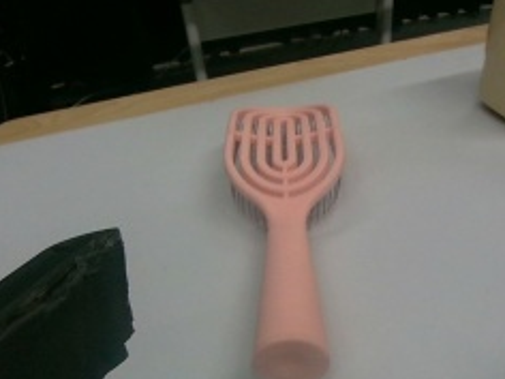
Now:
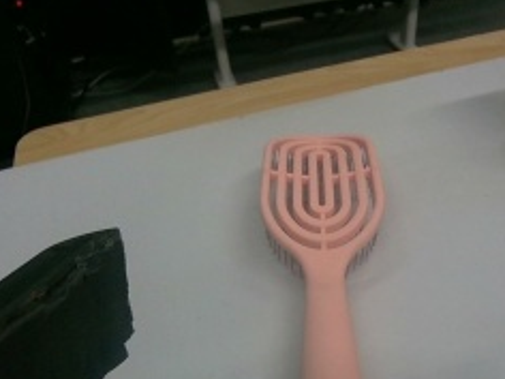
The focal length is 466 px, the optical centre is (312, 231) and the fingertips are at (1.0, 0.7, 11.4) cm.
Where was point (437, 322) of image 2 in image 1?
[398, 264]
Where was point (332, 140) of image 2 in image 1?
[296, 109]
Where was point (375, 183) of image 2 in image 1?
[336, 140]
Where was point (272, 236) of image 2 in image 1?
[236, 189]
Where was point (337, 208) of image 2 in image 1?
[298, 163]
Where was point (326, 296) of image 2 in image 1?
[286, 234]
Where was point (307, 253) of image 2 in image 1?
[269, 200]
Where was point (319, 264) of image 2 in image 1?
[281, 209]
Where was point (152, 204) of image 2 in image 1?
[122, 178]
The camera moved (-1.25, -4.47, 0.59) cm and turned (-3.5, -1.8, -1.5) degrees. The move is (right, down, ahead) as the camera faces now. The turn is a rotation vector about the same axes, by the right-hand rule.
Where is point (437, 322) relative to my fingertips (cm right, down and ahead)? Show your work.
Match in image 1: (398, 264)
Lens distortion: small
Without the rotation = (398, 264) rotated by (3.5, 1.8, 1.5) degrees = (412, 238)
Disparity in y = 238 - 322 = -84 px
Pixels from centre = 238 - 231 = 7 px
Depth = (focal length * move down - pixels from centre * move ahead) / disparity = (466 * (-4.47) - 7 * 0.59) / (-84) = (-2083.02 - 4.13) / (-84) = -2087.15 / (-84) = 24.8 cm
Right of the camera = (x - centre x) * depth / focal length = (437 - 312) * 24.8 / 466 = 6.7 cm
Down from the camera = (y - centre y) * depth / focal length = (322 - 231) * 24.8 / 466 = 4.8 cm
Offset = (right, down, depth) - fingertips = (6.7, 4.8, 24.8) - (1.0, 0.7, 11.4) = (5.7, 4.1, 13.4) cm
Between the fingers? no
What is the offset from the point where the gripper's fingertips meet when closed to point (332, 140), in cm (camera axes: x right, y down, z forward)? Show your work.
Match in image 1: (296, 109)
Lens distortion: small
Without the rotation = (296, 109) rotated by (3.5, 1.8, 1.5) degrees = (314, 78)
Disparity in y = 78 - 140 = -62 px
Pixels from centre = 78 - 231 = -153 px
Depth = (focal length * move down - pixels from centre * move ahead) / disparity = (466 * (-4.47) - (-153) * 0.59) / (-62) = (-2083.02 - (-90.27)) / (-62) = -1992.75 / (-62) = 32.1 cm
Right of the camera = (x - centre x) * depth / focal length = (332 - 312) * 32.1 / 466 = 1.4 cm
Down from the camera = (y - centre y) * depth / focal length = (140 - 231) * 32.1 / 466 = -6.3 cm
Offset = (right, down, depth) - fingertips = (1.4, -6.3, 32.1) - (1.0, 0.7, 11.4) = (0.4, -7.0, 20.7) cm
Between the fingers? no
